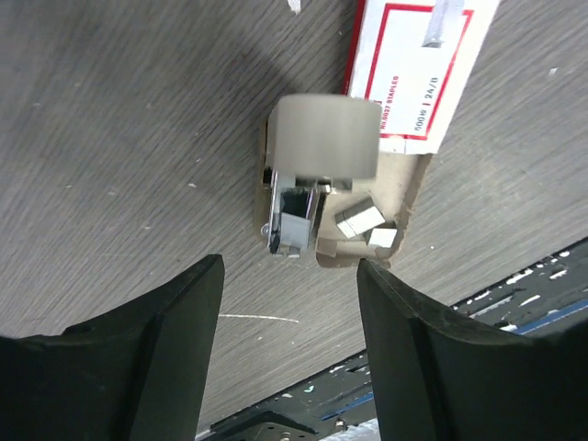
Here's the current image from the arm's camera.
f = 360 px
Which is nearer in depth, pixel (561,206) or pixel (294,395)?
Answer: It's pixel (561,206).
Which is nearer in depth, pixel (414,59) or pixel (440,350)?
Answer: It's pixel (440,350).
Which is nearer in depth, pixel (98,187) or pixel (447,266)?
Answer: It's pixel (98,187).
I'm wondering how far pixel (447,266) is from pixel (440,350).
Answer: Just about 14.8 cm.
